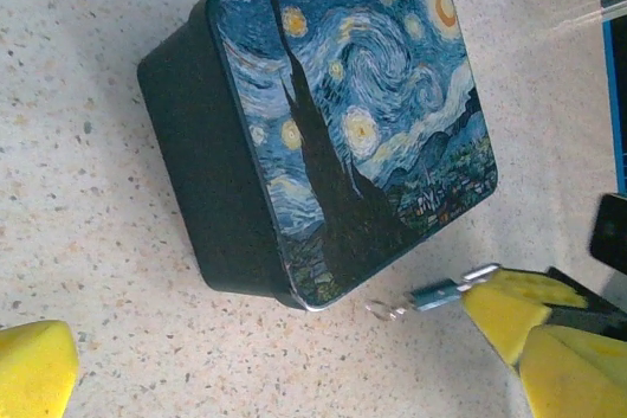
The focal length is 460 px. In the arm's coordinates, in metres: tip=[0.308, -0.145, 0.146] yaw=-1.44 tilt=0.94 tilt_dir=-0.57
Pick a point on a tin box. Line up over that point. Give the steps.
Tin box: at (350, 132)
Spot straight below the gripper: (89, 304)
Error right in the image ≈ 0.079 m
Error up in the image ≈ 0.074 m
Image right, in the arm's axes = (cos(yaw), sin(yaw)) = (cos(-1.44), sin(-1.44)) = (0.130, -0.991)
Image up, in the arm's axes = (-sin(yaw), cos(yaw)) = (0.991, 0.130)
Move = error right · image right + error up · image up = 0.079 · (0.130, -0.991) + 0.074 · (0.991, 0.130) = (0.084, -0.069) m
New position = tip + move = (0.308, -0.145) + (0.084, -0.069) = (0.392, -0.214) m
Distance to move = √(0.084² + (-0.069)²) = 0.109 m
Lined up before the move (within 0.02 m)? 0.109 ≥ 0.02, so no
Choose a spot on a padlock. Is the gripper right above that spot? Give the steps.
Padlock: at (433, 295)
Spot straight below the gripper: (89, 304)
Error right in the image ≈ 0.248 m
Error up in the image ≈ -0.004 m
Image right, in the arm's axes = (cos(yaw), sin(yaw)) = (cos(-1.44), sin(-1.44)) = (0.130, -0.991)
Image up, in the arm's axes = (-sin(yaw), cos(yaw)) = (0.991, 0.130)
Move = error right · image right + error up · image up = 0.248 · (0.130, -0.991) + (-0.004) · (0.991, 0.130) = (0.028, -0.246) m
New position = tip + move = (0.308, -0.145) + (0.028, -0.246) = (0.336, -0.391) m
Distance to move = √(0.028² + (-0.246)²) = 0.248 m
Lined up (within 0.02 m)? 0.248 ≥ 0.02, so no
